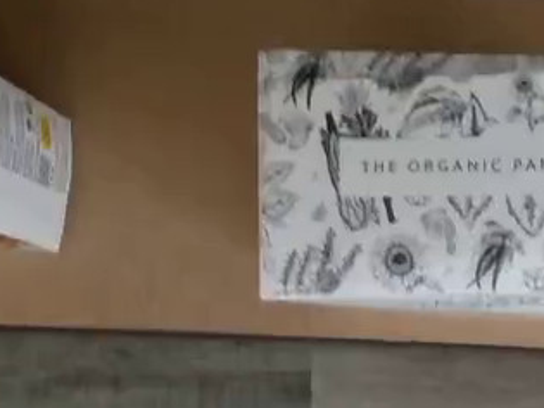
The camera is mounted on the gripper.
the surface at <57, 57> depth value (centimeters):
47.1
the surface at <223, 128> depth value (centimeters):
45.6
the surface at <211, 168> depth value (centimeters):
45.5
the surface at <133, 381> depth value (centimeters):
52.5
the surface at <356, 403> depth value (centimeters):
50.6
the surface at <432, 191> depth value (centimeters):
25.4
